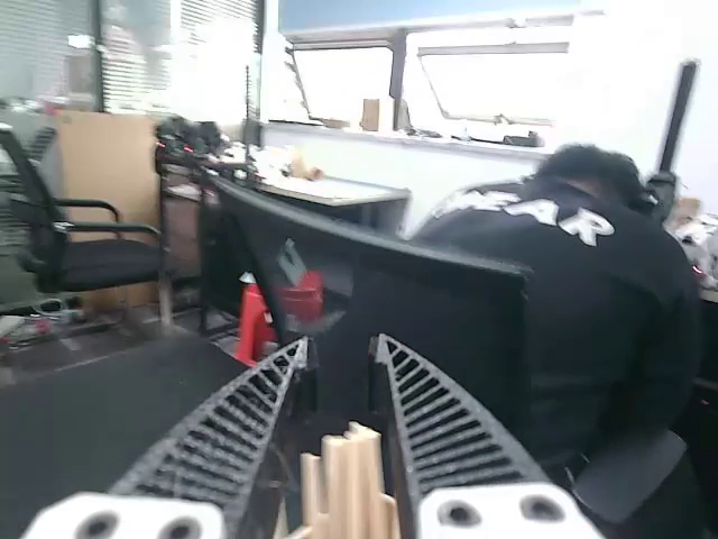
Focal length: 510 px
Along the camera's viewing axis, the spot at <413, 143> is 2450 mm out.
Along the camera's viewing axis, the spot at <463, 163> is 2327 mm out.
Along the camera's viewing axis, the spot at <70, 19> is 2320 mm out.
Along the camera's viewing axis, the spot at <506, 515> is 73 mm out.
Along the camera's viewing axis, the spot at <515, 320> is 433 mm out.
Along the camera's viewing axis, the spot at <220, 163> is 2119 mm out.
